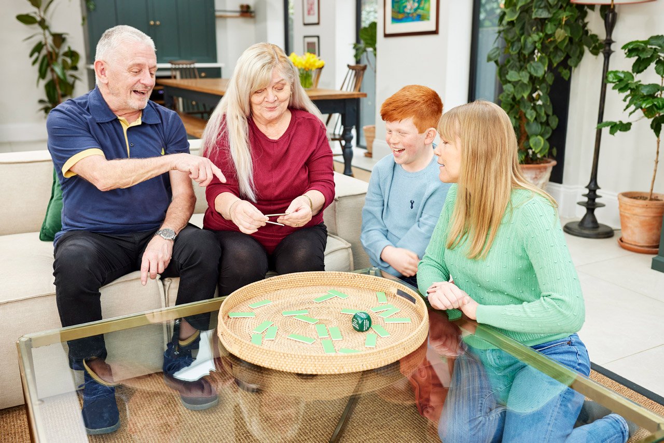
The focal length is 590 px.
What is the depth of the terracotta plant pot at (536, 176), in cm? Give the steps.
Endpoints: (520, 165), (555, 165)
Physical size ≈ 22.3 cm
Apparent size = 555 - 520 = 35 px
Distance from the camera = focal length × physical size / apparent size = 590 × 22.3 / 35 = 375.9 cm
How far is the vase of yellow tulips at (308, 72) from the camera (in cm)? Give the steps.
Endpoints: (306, 52), (306, 88)
Physical size ≈ 29.1 cm
Apparent size = 88 - 52 = 36 px
Distance from the camera = focal length × physical size / apparent size = 590 × 29.1 / 36 = 476.9 cm
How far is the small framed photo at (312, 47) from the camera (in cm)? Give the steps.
Endpoints: (317, 35), (317, 56)
Physical size ≈ 25.7 cm
Apparent size = 56 - 35 = 21 px
Distance from the camera = focal length × physical size / apparent size = 590 × 25.7 / 21 = 722.0 cm
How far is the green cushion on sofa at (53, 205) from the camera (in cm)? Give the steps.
Endpoints: (55, 170), (40, 240)
Physical size ≈ 25.1 cm
Apparent size = √((55 - 40)² + (240 - 170)²) = 72 px
Distance from the camera = focal length × physical size / apparent size = 590 × 25.1 / 72 = 205.7 cm
